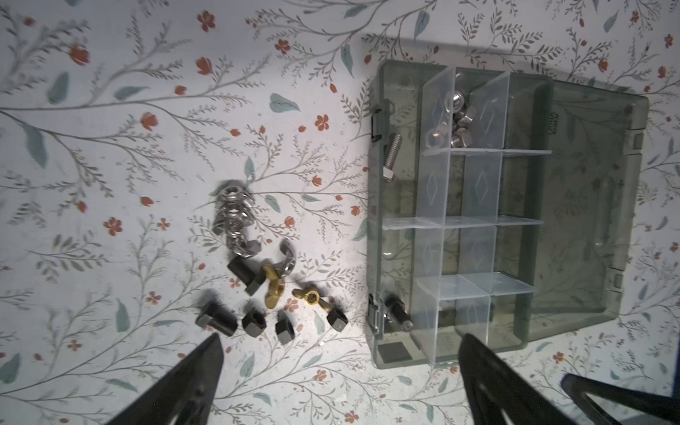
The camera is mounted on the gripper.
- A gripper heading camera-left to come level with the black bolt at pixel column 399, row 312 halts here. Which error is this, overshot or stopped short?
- Overshot
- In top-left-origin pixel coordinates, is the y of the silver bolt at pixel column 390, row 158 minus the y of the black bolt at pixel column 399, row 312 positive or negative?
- Negative
